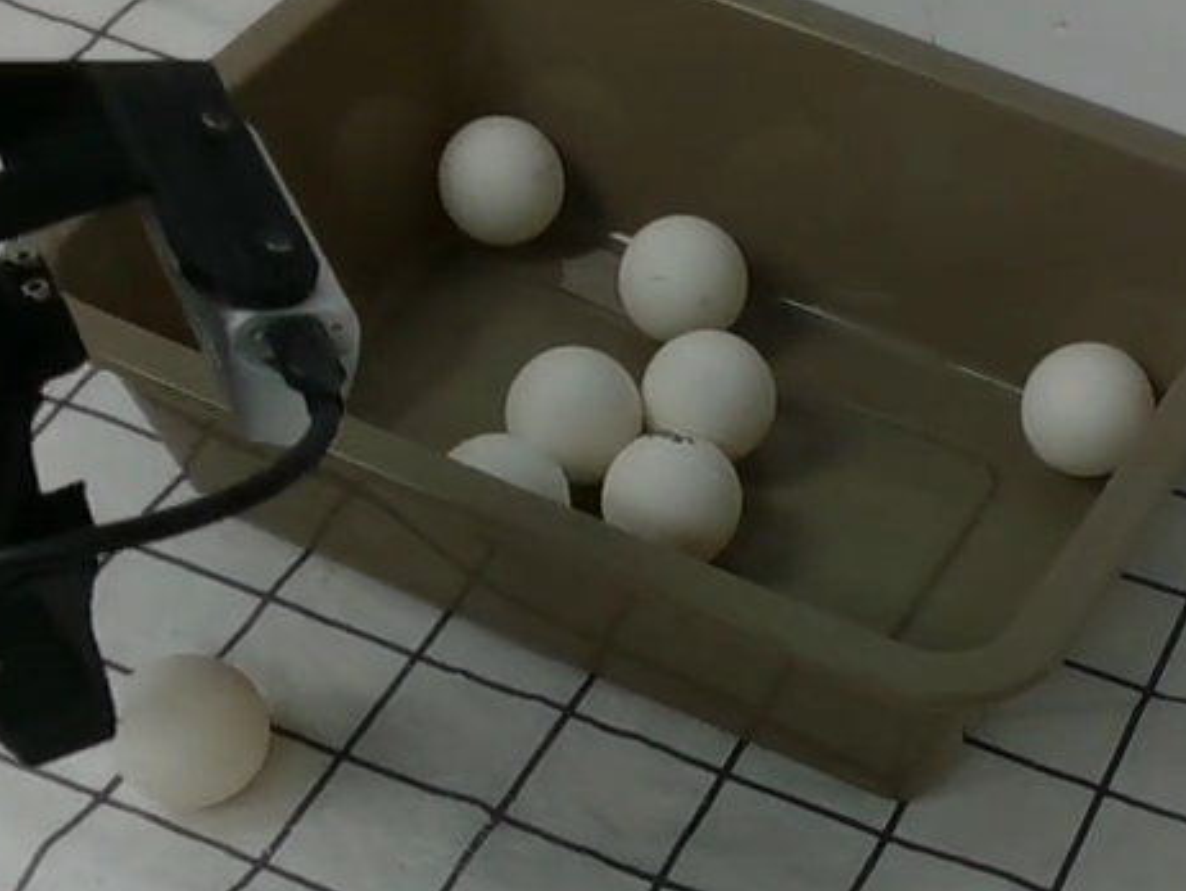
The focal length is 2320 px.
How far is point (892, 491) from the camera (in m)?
0.703
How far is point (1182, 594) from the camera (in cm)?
68.3
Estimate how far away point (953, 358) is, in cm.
74.0
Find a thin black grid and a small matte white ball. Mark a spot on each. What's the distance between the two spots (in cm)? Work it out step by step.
Thin black grid: pixel (838, 807), depth ~ 62.7 cm
Small matte white ball: pixel (1089, 389), depth ~ 68.4 cm
Offset across the image ~ 14.2 cm
Depth offset = 68.4 - 62.7 = 5.7 cm
Total distance = sqrt(offset across the image**2 + depth offset**2) = sqrt(14.2**2 + 5.7**2) = 15.3 cm
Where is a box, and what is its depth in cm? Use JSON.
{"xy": [974, 222], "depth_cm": 70.4}
